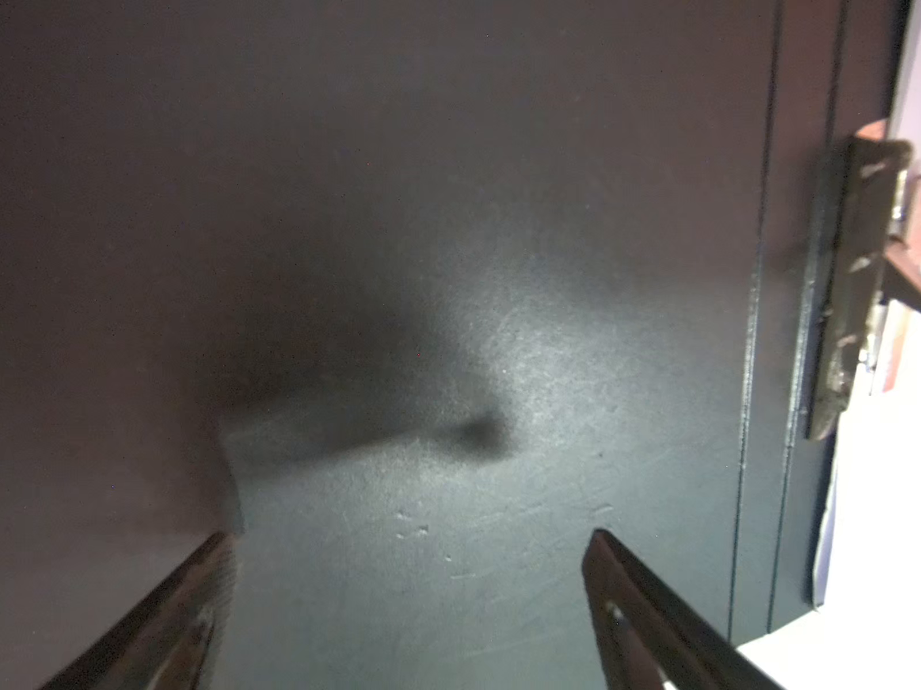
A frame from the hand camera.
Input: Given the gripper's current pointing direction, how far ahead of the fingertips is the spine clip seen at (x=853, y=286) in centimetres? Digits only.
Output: 4.7
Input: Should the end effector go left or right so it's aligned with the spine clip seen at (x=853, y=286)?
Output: right
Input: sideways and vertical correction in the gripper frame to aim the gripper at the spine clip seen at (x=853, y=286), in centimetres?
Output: 13.6 right / 4.9 up
